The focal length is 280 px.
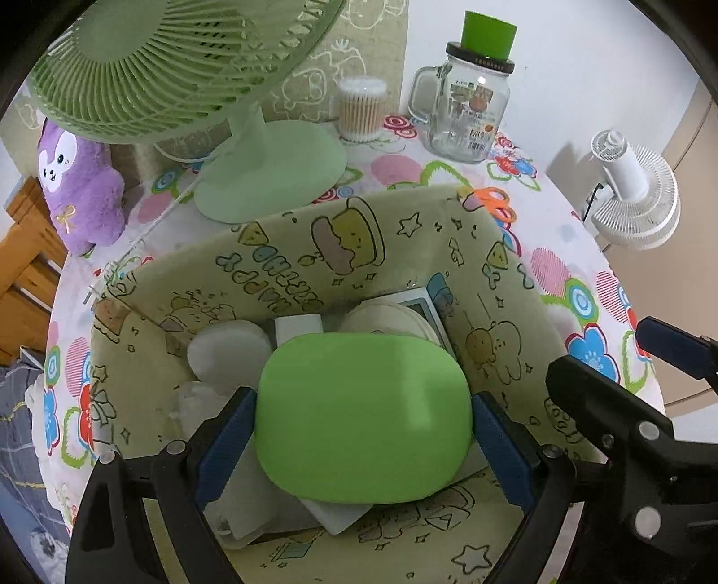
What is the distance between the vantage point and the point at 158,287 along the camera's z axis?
10.3 cm

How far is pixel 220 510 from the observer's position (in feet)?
0.314

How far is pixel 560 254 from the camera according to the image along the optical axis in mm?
227

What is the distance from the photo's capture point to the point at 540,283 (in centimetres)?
21.1

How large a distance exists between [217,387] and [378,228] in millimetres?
118

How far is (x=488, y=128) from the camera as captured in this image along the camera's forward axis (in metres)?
0.222

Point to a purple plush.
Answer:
[76,192]

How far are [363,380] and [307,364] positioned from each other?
2.4 centimetres

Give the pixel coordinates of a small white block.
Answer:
(298,327)

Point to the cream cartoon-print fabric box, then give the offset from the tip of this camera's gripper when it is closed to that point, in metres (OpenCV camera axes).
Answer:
(287, 265), offset (-0.036, -0.058, -0.004)

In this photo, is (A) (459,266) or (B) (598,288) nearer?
(A) (459,266)

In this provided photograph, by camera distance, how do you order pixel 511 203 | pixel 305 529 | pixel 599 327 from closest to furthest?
pixel 305 529
pixel 599 327
pixel 511 203

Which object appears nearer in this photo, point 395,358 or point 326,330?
point 395,358

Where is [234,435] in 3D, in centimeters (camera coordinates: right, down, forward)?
(-4.7, 4.4, 8.6)

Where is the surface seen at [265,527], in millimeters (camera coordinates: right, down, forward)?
(-60, 133, 126)

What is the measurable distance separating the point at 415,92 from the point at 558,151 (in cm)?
48.7

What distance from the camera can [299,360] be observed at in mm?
114

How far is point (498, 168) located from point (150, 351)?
1.265 feet

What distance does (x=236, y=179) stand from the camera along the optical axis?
229 millimetres

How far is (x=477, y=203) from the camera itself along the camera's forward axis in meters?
0.115
